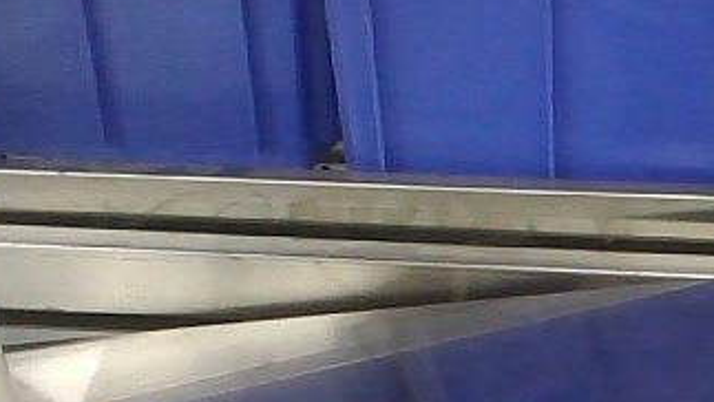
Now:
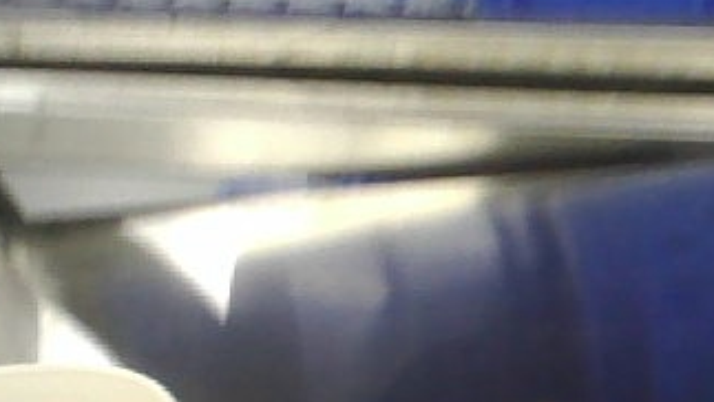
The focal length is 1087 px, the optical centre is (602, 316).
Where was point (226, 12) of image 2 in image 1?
[112, 172]
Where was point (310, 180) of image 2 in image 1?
[177, 325]
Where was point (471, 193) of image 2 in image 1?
[333, 326]
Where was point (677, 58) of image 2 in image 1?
[530, 212]
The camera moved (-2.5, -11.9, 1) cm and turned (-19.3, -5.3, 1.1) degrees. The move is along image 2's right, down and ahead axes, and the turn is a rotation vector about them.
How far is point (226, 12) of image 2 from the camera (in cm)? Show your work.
Match in image 1: (112, 172)
Lens distortion: small
Corrected for the turn = (112, 172) rotated by (19.3, 5.3, -1.1) degrees = (178, -210)
Disparity in y = -210 - 12 = -222 px
Pixels from centre = -210 - 316 = -526 px
Depth = (focal length * move down - pixels from centre * move ahead) / disparity = (1087 * (-11.9) - (-526) * 1) / (-222) = (-12935.3 - (-526)) / (-222) = -12409.3 / (-222) = 55.9 cm
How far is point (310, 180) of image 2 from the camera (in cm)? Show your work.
Match in image 1: (177, 325)
Lens distortion: small
Corrected for the turn = (177, 325) rotated by (19.3, 5.3, -1.1) degrees = (267, -41)
Disparity in y = -41 - 180 = -221 px
Pixels from centre = -41 - 316 = -357 px
Depth = (focal length * move down - pixels from centre * move ahead) / disparity = (1087 * (-11.9) - (-357) * 1) / (-221) = (-12935.3 - (-357)) / (-221) = -12578.3 / (-221) = 56.9 cm
